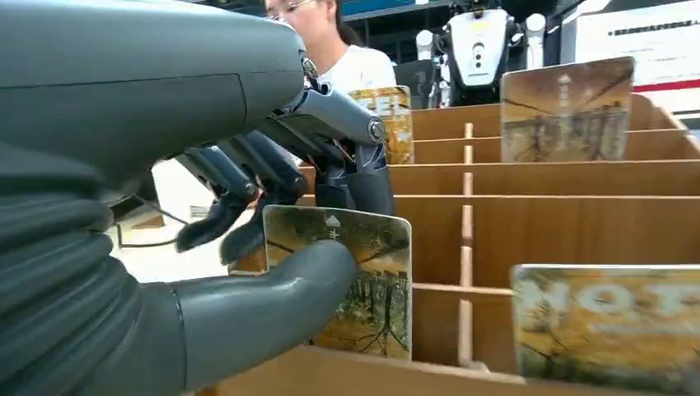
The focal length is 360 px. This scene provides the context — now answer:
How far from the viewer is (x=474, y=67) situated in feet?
6.52

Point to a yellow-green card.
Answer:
[375, 281]
